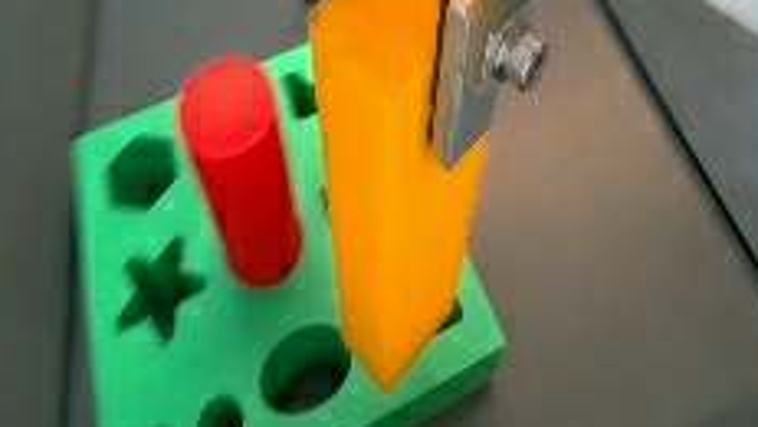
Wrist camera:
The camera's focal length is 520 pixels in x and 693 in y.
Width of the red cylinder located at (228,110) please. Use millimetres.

Roughly 40 millimetres

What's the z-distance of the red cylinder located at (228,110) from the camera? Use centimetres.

Roughly 25.4 centimetres

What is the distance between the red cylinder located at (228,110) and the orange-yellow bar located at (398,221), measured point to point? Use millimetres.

Roughly 129 millimetres

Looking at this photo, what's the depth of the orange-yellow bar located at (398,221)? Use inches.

Roughly 6.3 inches

